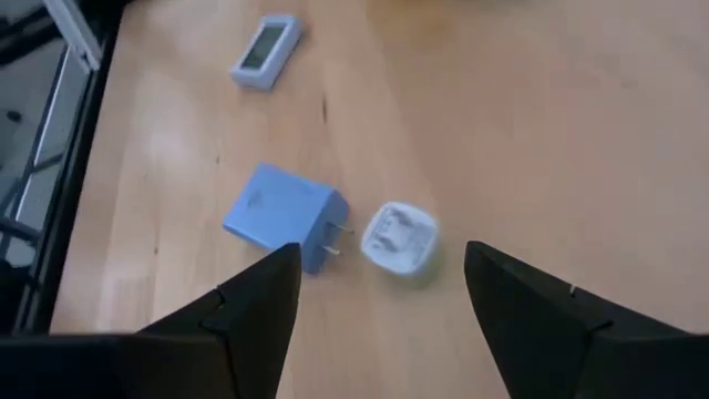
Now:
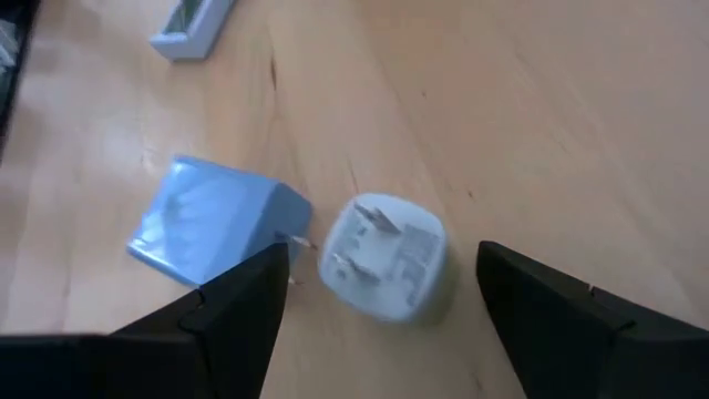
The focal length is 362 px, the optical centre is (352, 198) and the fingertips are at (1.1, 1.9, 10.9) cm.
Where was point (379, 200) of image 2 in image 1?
[401, 207]
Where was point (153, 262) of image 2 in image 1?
[241, 233]
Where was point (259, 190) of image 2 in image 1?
[320, 192]
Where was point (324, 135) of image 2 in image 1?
[360, 158]
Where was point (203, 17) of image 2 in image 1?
[271, 60]
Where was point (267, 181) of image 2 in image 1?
[325, 188]
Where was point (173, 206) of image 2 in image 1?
[255, 198]
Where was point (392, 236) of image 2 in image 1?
[407, 227]
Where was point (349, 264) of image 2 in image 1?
[380, 241]
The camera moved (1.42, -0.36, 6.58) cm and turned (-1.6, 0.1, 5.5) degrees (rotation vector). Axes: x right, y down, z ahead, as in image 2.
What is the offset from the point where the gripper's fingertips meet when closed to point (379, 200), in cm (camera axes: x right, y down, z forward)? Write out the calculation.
In image 1: (401, 207)
Lens distortion: small
With the camera's turn undone = (401, 207) rotated by (1.6, -0.1, -5.5) degrees = (401, 192)
Disparity in x = 401 − 379 = 22 px
Pixels from centre = 401 − 352 = 49 px
Depth = (focal length × move right − pixels from centre × move ahead) / disparity = (362 × 1.42 − 49 × 6.58) / 22 = (514.04 − 322.42) / 22 = 191.62 / 22 = 8.7 cm
Right of the camera = (x − centre x) × depth / focal length = (379 − 352) × 8.7 / 362 = 0.6 cm
Down from the camera = (y − centre y) × depth / focal length = (200 − 198) × 8.7 / 362 = 0.0 cm
From the fingertips = (right, down, depth) − fingertips = (0.6, 0.0, 8.7) − (1.1, 1.9, 10.9) = (-0.5, -1.9, -2.2) cm
If I closed now, would that point be between the fingertips? no
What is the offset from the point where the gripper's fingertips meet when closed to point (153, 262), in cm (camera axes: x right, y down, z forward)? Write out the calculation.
In image 1: (241, 233)
Lens distortion: small
With the camera's turn undone = (241, 233) rotated by (1.6, -0.1, -5.5) degrees = (244, 233)
Disparity in x = 244 − 153 = 91 px
Pixels from centre = 244 − 352 = -108 px
Depth = (focal length × move right − pixels from centre × move ahead) / disparity = (362 × 1.42 − (-108) × 6.58) / 91 = (514.04 − (-710.64)) / 91 = 1224.68 / 91 = 13.5 cm
Right of the camera = (x − centre x) × depth / focal length = (153 − 352) × 13.5 / 362 = -7.4 cm
Down from the camera = (y − centre y) × depth / focal length = (262 − 198) × 13.5 / 362 = 2.4 cm
From the fingertips = (right, down, depth) − fingertips = (-7.4, 2.4, 13.5) − (1.1, 1.9, 10.9) = (-8.5, 0.5, 2.6) cm
If I closed now, would that point be between the fingertips? no
